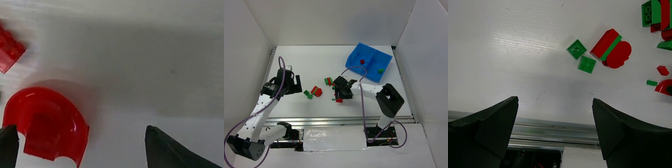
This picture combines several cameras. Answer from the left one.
distance from camera to the red arched brick at [46, 126]: 153 mm
width of the red arched brick at [46, 126]: 48 mm
